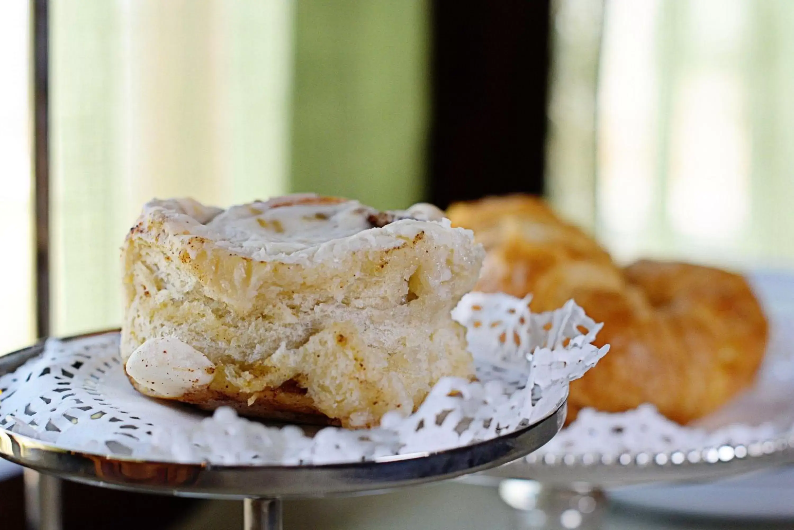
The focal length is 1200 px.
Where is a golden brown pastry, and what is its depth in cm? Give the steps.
Position in the image: (634, 305)
Edge pixels: (450, 207), (750, 381)
Size in pixels = √((750 - 450)² + (381 - 207)²) = 347 px
Real size ≈ 12.0 cm
Distance from the camera = focal length × real size / size in pixels = 1200 × 12.0 / 347 = 41.5 cm
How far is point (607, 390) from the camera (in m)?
0.379
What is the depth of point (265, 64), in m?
0.526
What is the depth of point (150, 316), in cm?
22.4
